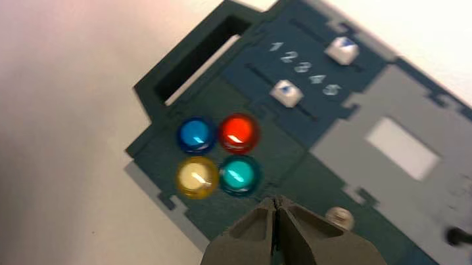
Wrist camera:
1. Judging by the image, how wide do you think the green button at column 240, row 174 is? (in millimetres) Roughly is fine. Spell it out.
thirty-two millimetres
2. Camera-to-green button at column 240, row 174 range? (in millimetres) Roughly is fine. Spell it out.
two hundred seven millimetres
